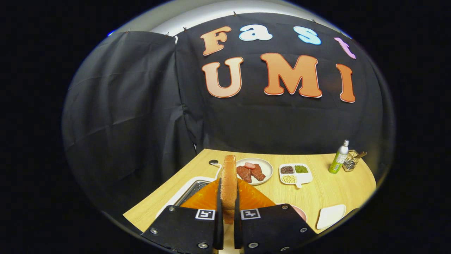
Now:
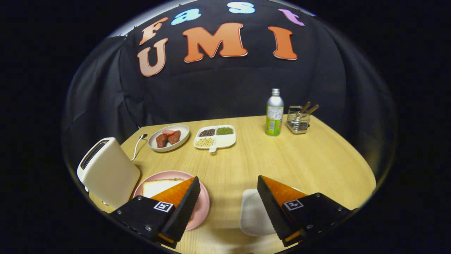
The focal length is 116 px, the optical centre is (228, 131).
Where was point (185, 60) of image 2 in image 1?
[265, 91]
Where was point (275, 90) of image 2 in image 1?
[346, 142]
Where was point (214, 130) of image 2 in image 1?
[292, 168]
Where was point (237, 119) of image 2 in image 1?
[305, 157]
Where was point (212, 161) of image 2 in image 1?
[298, 194]
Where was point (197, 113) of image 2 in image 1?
[266, 144]
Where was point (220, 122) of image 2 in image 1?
[292, 158]
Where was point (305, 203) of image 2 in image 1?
on the gripper
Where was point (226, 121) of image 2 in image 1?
[296, 158]
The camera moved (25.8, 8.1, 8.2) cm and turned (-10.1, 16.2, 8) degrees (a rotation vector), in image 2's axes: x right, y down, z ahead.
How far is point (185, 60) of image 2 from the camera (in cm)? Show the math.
In image 1: (265, 91)
Lens distortion: too large to triangulate
Depth by eye: about 55.2 cm
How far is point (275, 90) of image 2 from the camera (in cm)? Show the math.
In image 1: (346, 142)
Lens distortion: too large to triangulate
Depth by eye: about 35.8 cm
